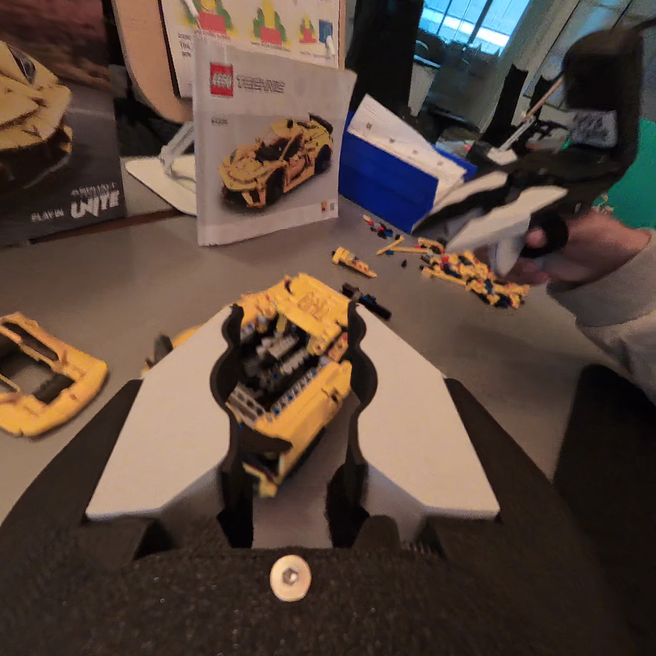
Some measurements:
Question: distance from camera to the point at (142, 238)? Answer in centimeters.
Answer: roughly 38.4 cm

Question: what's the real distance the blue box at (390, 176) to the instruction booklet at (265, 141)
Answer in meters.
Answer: roughly 0.261 m

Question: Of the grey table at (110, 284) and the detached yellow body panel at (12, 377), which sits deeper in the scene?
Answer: the grey table

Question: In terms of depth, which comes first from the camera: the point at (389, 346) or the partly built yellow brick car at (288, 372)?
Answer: the point at (389, 346)

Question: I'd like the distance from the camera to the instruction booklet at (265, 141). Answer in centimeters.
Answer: roughly 41.2 cm

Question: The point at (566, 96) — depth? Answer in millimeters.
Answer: roughly 303 mm

